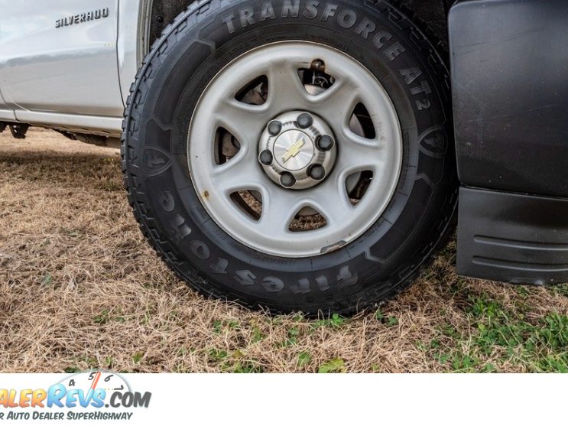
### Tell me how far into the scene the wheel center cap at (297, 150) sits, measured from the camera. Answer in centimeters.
About 132cm

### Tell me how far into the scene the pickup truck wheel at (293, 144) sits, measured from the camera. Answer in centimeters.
About 132cm

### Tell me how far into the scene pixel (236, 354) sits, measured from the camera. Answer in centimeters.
About 121cm

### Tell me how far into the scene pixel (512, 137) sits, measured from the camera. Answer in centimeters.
About 111cm

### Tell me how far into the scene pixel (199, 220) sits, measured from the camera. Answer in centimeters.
About 133cm

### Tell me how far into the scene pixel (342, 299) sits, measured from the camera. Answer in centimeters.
About 131cm

